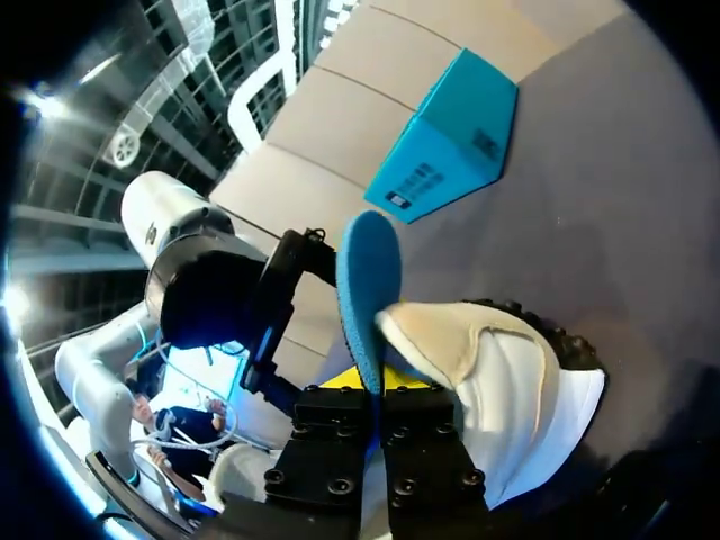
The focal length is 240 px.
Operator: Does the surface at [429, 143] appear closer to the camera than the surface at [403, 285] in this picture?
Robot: yes
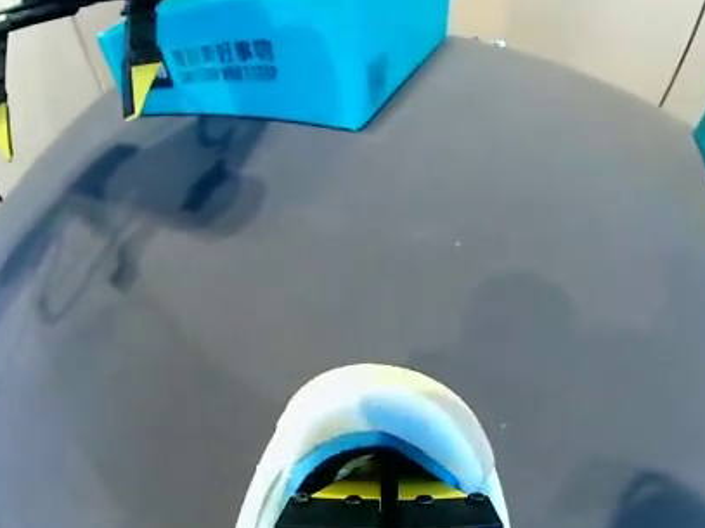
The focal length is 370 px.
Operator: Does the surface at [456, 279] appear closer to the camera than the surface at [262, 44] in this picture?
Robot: yes
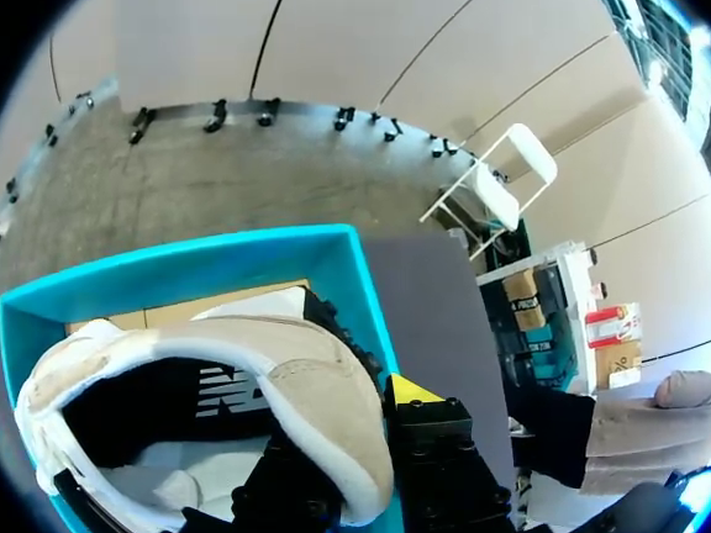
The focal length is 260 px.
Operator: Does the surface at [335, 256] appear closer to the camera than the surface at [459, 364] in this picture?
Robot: yes
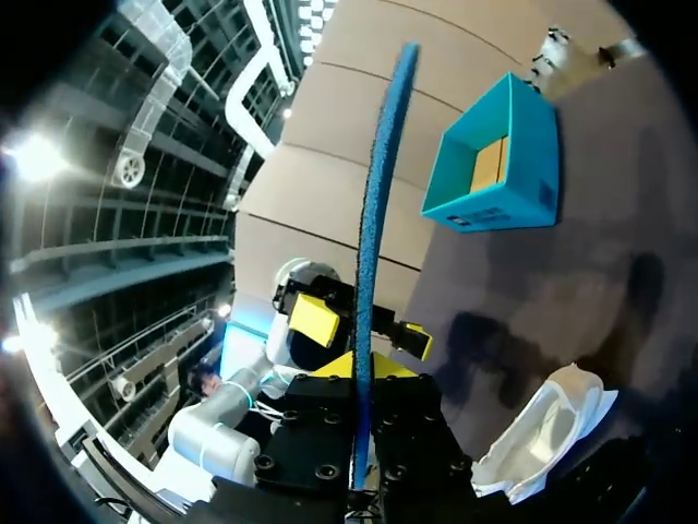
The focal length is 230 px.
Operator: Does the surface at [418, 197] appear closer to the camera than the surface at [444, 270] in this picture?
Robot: no
